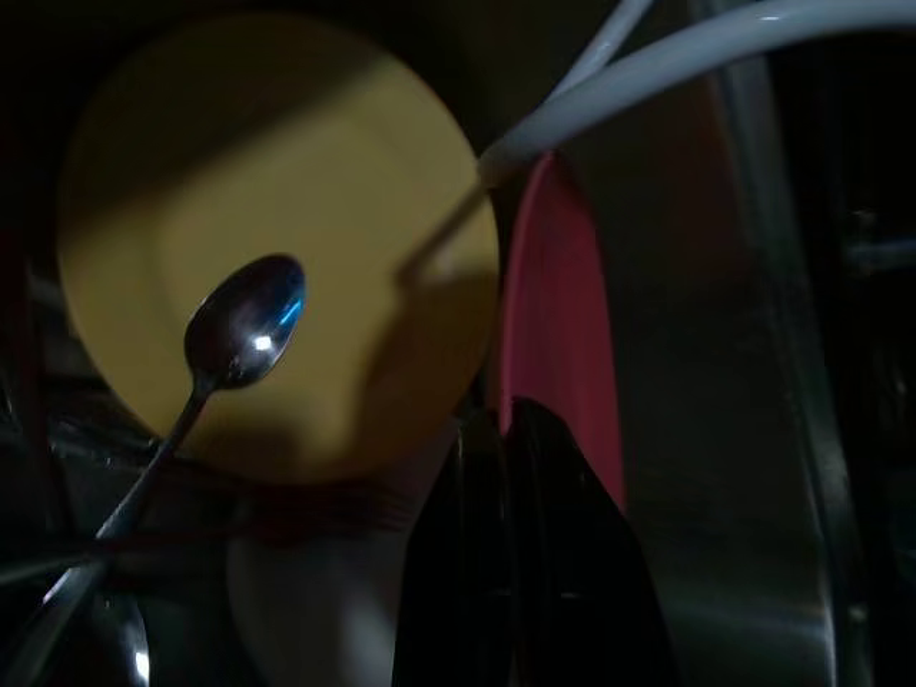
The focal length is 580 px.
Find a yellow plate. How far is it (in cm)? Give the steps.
Location: (271, 228)
Opposite edges: (57, 248), (497, 248)
Apparent size = 497 − 57 = 440 px
True size ≈ 16.8 cm
Depth = focal length × true size / apparent size = 580 × 16.8 / 440 = 22.1 cm
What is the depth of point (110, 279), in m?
0.211
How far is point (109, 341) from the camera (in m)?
0.208
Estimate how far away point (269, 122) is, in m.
0.235
